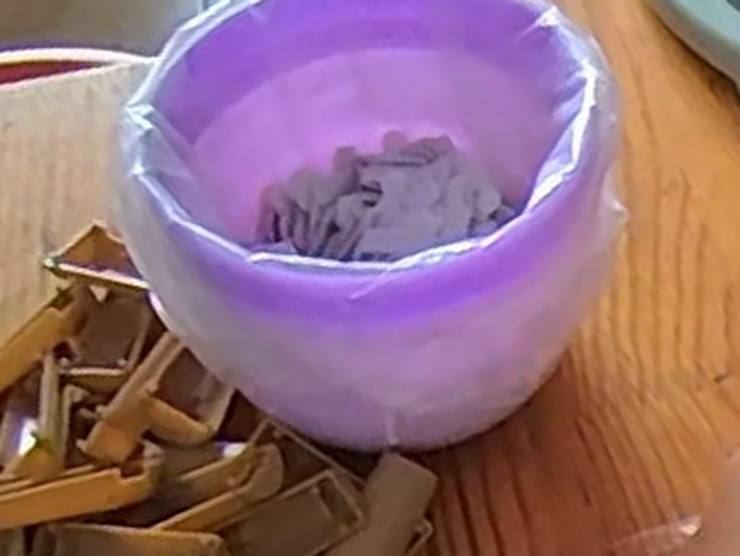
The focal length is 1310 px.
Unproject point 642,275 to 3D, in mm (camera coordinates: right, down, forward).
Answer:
(79, -1, 377)

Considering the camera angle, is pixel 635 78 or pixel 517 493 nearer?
pixel 517 493

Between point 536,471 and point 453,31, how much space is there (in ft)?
0.39

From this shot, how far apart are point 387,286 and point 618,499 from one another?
3.90 inches

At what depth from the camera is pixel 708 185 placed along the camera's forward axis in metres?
0.40

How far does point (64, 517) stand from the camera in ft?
1.07

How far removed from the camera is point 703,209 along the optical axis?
0.39 meters

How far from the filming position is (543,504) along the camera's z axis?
334 mm

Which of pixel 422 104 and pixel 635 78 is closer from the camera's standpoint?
pixel 422 104

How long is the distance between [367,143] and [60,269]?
0.10 metres

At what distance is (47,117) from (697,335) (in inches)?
9.38

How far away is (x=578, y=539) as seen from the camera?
1.066 feet

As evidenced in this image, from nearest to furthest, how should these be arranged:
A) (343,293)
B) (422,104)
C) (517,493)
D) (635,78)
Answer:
1. (343,293)
2. (517,493)
3. (422,104)
4. (635,78)

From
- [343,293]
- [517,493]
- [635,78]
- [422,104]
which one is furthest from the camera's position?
[635,78]

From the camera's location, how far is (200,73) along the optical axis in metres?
0.34

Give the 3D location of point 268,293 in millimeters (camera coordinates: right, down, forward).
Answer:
(-21, 3, 283)

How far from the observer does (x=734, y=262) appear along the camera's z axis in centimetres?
37.7

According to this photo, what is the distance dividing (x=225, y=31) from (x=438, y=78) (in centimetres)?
6.3

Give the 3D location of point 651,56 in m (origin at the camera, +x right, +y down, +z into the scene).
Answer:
(0.095, -0.075, 0.440)

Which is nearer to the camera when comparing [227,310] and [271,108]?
[227,310]

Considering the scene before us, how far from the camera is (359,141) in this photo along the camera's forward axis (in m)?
0.38

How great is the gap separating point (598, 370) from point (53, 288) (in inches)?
6.31

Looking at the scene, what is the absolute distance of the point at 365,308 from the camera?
0.28 metres
